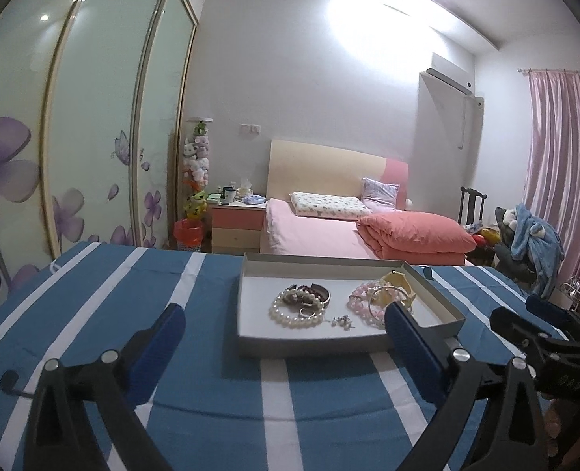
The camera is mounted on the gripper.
The range from the camera to the spot at (199, 309) is 0.30 m.
The distance from the camera to the spot at (327, 204) comes out to 2.00 m.
The spot at (327, 371) and the spot at (327, 204) are 1.83 m apart.
The real-world distance between the spot at (385, 85) and the spot at (148, 272) is approximately 2.71 m.
The camera sees the spot at (327, 371) at a depth of 0.23 m.
